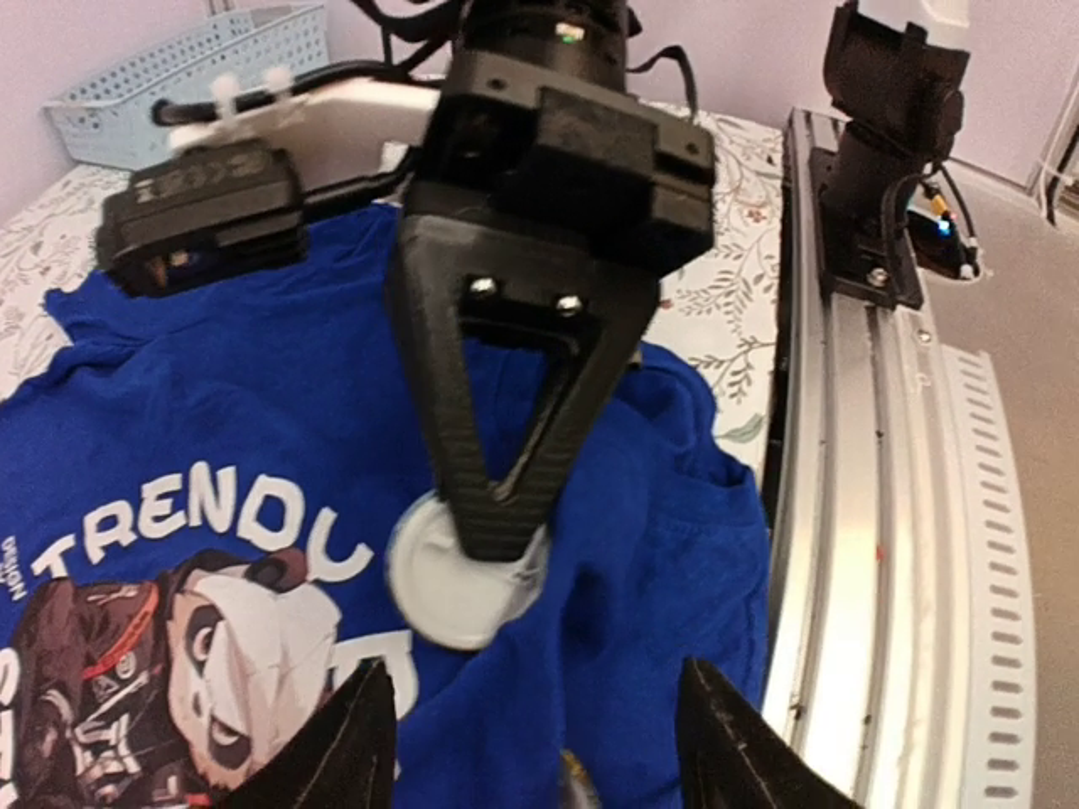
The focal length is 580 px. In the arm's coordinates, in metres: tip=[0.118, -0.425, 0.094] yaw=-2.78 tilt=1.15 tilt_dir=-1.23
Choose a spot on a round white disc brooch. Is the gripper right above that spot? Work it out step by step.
Round white disc brooch: at (430, 594)
Where the gripper would land: (529, 717)
Offset right in the image ≈ -0.024 m
Offset up in the image ≈ 0.029 m
Image right, in the arm's axes = (cos(yaw), sin(yaw)) = (cos(-2.78), sin(-2.78)) = (-0.935, -0.354)
Image up, in the arm's axes = (-sin(yaw), cos(yaw)) = (0.354, -0.935)
Move = offset right · image right + offset up · image up = -0.024 · (-0.935, -0.354) + 0.029 · (0.354, -0.935) = (0.033, -0.019) m
Target = tip + move = (0.118, -0.425) + (0.033, -0.019) = (0.151, -0.444) m
Length of the move = √(0.033² + (-0.019)²) = 0.038 m
Lined up (within 0.02 m)? 0.038 ≥ 0.02, so no
